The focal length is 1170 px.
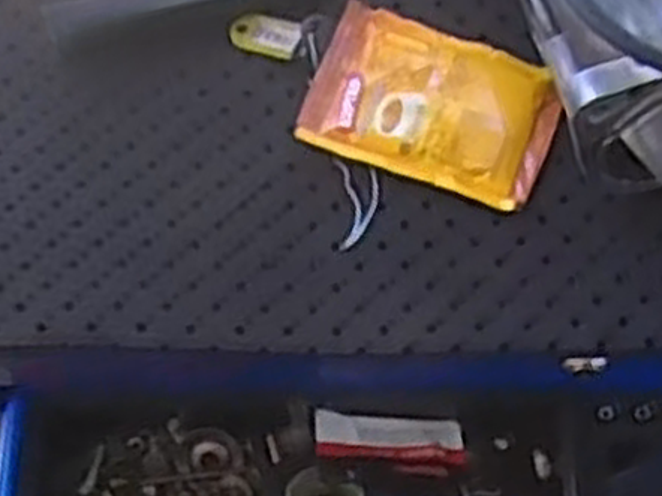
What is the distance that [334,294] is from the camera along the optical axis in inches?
21.82

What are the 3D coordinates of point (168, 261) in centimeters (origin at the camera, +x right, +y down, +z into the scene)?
(-7.7, 0.7, 56.3)

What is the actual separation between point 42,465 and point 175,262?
0.14 metres

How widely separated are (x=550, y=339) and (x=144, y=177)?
0.21 meters

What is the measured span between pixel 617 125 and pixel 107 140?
254mm

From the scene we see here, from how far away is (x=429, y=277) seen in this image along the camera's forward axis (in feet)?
1.82

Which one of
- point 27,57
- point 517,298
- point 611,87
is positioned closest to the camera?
point 611,87

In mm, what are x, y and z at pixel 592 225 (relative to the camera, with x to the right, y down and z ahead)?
(126, -11, 559)

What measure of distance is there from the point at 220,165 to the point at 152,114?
0.153 feet

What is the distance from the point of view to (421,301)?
0.55 meters

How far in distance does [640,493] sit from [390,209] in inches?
7.12

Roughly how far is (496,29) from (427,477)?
0.774 ft

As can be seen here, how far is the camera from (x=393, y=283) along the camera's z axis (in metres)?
0.56

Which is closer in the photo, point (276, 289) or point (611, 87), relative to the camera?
point (611, 87)

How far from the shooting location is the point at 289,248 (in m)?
0.57

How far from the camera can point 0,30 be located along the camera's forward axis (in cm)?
64.6

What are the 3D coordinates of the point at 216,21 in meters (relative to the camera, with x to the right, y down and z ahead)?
(-0.059, -0.117, 0.628)

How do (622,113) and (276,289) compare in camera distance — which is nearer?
(622,113)

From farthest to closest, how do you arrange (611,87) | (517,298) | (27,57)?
(27,57) → (517,298) → (611,87)

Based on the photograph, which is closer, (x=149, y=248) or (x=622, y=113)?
(x=622, y=113)

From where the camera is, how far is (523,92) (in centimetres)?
59.0

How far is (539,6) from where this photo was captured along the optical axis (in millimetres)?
551

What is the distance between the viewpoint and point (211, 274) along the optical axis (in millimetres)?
561
